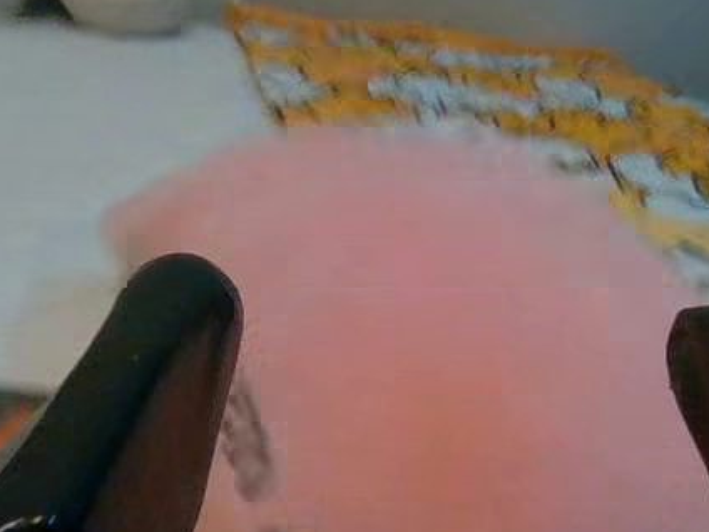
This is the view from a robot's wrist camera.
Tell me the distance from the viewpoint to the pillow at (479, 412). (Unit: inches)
About 7 in.
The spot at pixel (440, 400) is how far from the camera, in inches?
Depth: 7 in.
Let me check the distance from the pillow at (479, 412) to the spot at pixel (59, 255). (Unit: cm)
About 38 cm.
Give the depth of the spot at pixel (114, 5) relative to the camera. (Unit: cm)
Maybe 98 cm.
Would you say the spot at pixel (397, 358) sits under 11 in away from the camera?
Yes.
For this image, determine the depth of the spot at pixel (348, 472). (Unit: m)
Around 0.18 m.
